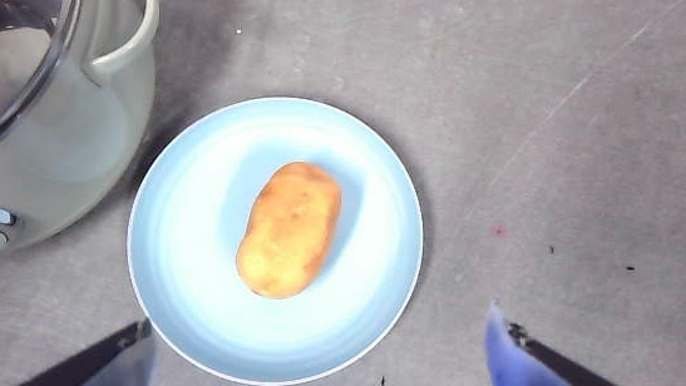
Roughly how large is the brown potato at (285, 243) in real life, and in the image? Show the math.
Real size ≈ 9.1 cm
Edge pixels: (268, 296), (312, 164)
Size in pixels = √((312 - 268)² + (296 - 164)²) = 139 px
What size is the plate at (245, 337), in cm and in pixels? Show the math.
Real size ≈ 20.0 cm
Edge pixels: (128, 241), (422, 241)
Size in pixels = 422 - 128 = 294 px
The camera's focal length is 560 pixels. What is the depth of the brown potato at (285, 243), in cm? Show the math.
Depth = focal length · real size / size in pixels = 560 · 9.1 / 139 = 36.7 cm
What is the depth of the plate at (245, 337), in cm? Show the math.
Depth = focal length · real size / size in pixels = 560 · 20.0 / 294 = 38.1 cm
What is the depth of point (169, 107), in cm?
43.7
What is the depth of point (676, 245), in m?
0.40
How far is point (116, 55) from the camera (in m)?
0.31
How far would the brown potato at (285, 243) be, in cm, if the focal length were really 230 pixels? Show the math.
Depth = focal length · real size / size in pixels = 230 · 9.1 / 139 = 15.1 cm
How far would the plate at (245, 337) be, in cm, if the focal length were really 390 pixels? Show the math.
Depth = focal length · real size / size in pixels = 390 · 20.0 / 294 = 26.5 cm
